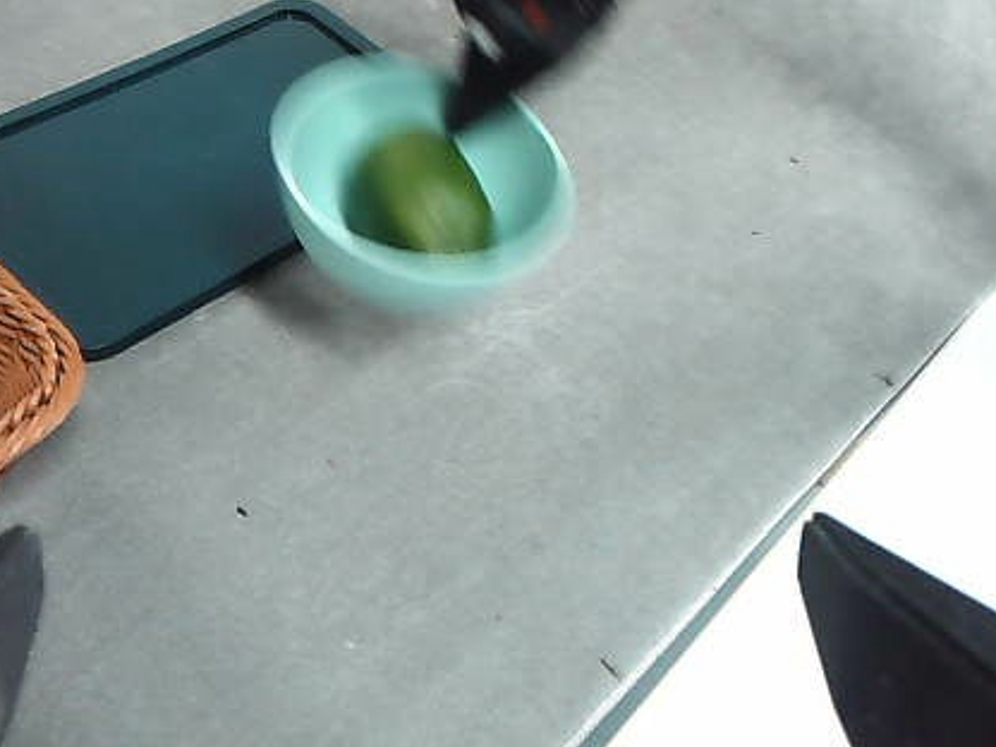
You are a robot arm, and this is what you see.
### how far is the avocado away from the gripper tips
365 mm

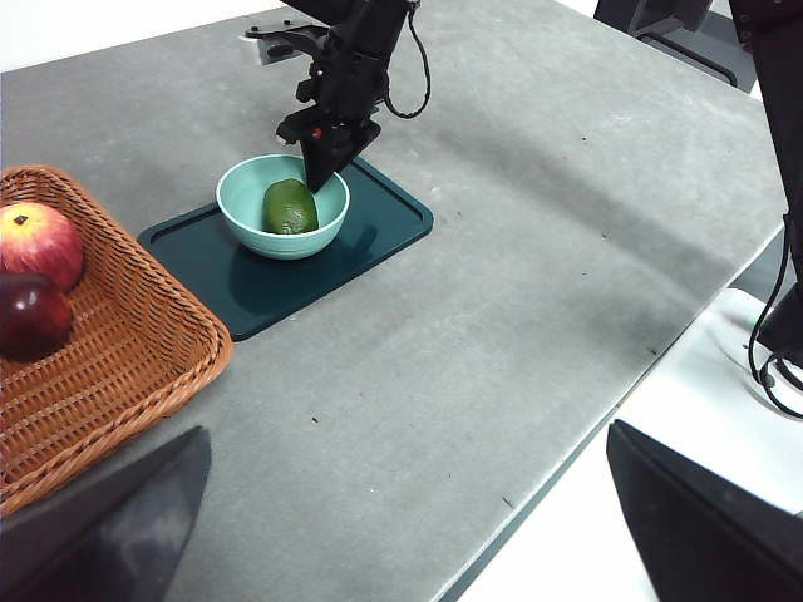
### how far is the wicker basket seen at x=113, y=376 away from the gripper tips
392 mm

